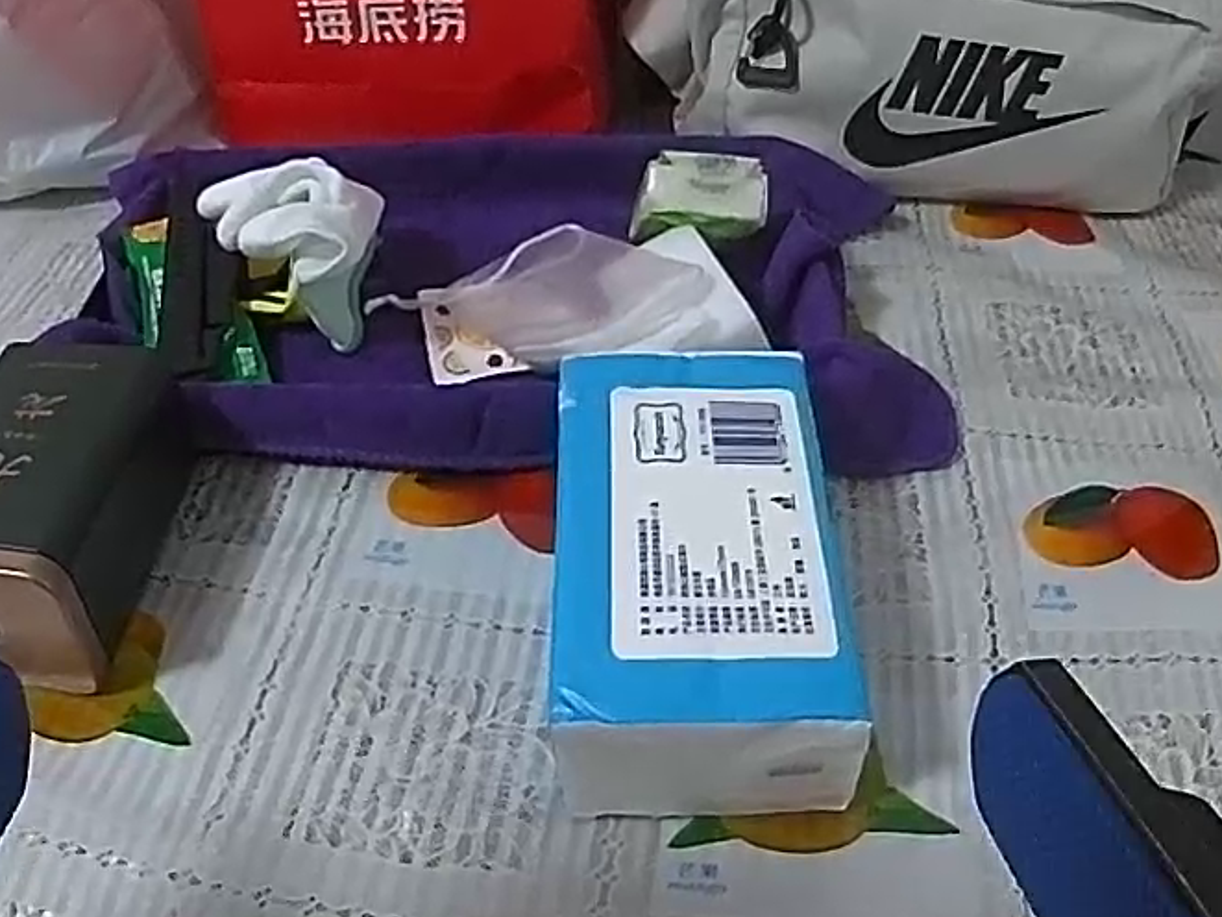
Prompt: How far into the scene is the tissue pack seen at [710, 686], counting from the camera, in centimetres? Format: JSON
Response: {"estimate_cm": 29.5}

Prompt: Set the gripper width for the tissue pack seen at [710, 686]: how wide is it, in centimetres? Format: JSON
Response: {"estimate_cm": 8.5}

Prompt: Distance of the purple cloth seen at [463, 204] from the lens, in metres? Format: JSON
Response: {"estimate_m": 0.602}

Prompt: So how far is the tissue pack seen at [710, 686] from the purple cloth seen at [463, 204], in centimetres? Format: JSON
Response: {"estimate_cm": 35.7}

